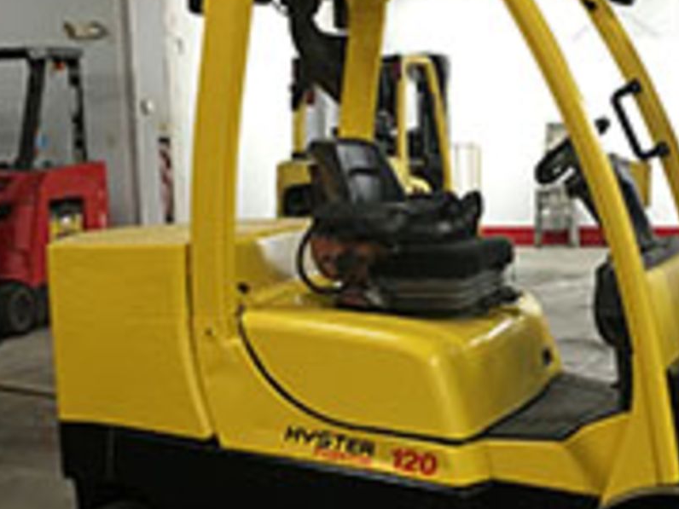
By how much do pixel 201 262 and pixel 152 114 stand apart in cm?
895

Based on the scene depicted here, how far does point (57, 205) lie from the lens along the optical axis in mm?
10777

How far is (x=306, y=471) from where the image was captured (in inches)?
138

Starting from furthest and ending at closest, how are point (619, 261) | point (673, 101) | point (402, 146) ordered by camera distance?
point (673, 101) > point (402, 146) > point (619, 261)

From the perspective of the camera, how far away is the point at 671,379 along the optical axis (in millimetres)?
3179

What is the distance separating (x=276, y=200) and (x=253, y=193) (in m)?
3.03

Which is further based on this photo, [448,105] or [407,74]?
[448,105]

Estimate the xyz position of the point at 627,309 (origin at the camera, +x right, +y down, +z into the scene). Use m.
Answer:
(0.73, 0.14, 3.01)

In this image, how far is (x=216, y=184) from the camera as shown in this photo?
3.48 metres

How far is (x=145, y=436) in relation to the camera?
377 centimetres

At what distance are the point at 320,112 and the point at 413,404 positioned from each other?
34.9 feet

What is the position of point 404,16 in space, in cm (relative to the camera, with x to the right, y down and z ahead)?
(94, -336, 1725)

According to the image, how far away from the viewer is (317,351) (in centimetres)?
346

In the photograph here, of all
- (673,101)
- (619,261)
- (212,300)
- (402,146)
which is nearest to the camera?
(619,261)

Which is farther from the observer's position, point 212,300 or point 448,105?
point 448,105

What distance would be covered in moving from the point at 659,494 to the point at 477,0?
1438cm

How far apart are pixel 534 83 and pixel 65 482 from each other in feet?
38.6

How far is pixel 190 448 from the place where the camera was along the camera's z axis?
369 centimetres

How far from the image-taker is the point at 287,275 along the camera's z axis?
393 centimetres

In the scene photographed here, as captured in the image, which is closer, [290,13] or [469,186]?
[290,13]

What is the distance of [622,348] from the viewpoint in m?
3.17

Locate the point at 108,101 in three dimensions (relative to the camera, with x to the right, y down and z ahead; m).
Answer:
(-2.21, -1.48, 12.19)

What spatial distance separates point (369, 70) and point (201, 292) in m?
1.19
